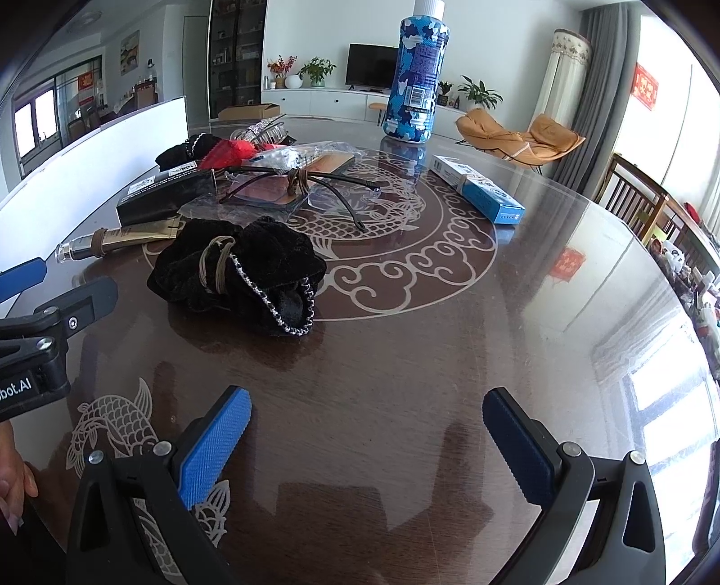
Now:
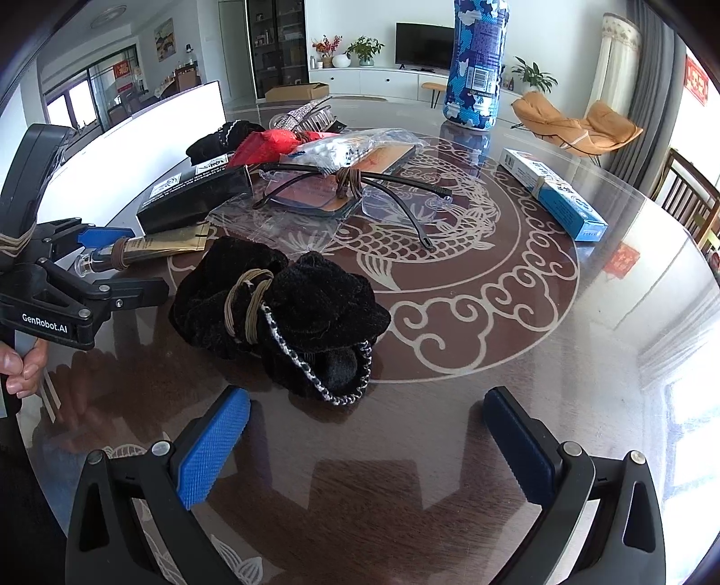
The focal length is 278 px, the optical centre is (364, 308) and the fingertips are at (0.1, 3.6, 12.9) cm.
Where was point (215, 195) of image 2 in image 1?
[184, 196]
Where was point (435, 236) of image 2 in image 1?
[368, 221]
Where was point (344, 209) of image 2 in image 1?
[293, 203]
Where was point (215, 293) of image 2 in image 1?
[191, 253]
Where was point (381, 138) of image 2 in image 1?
[325, 148]
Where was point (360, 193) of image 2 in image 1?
[307, 190]
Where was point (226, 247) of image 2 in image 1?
[198, 224]
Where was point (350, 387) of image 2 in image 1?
[298, 324]
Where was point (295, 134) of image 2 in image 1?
[254, 145]
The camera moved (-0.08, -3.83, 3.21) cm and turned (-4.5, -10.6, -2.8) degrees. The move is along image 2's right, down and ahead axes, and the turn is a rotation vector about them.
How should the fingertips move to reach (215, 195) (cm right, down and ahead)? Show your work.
In image 1: (184, 196)
Lens distortion: too large to triangulate
Estimated depth ≈ 18.6 cm
Right of the camera ≈ -12.0 cm
Down from the camera ≈ -9.1 cm
Offset = (right, down, depth) − fingertips = (-12.0, -9.1, 18.6) − (0.1, 3.6, 12.9) = (-12.1, -12.7, 5.7) cm
Between the fingers? no
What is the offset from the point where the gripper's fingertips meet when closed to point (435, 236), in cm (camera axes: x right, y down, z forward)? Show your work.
In image 1: (368, 221)
Lens distortion: small
With the camera's turn undone = (368, 221) rotated by (4.5, 10.6, 2.8) degrees = (426, 196)
Shift in y = 196 − 236 = -40 px
Pixels from centre = 196 − 308 = -112 px
Depth = (focal length × move down − pixels from centre × move ahead) / shift = (278 × (-3.83) − (-112) × 3.21) / (-40) = (-1064.74 − (-359.52)) / (-40) = -705.22 / (-40) = 17.6 cm
Right of the camera ≈ 4.7 cm
Down from the camera ≈ -4.8 cm
Offset = (right, down, depth) − fingertips = (4.7, -4.8, 17.6) − (0.1, 3.6, 12.9) = (4.6, -8.4, 4.7) cm
Between the fingers? no
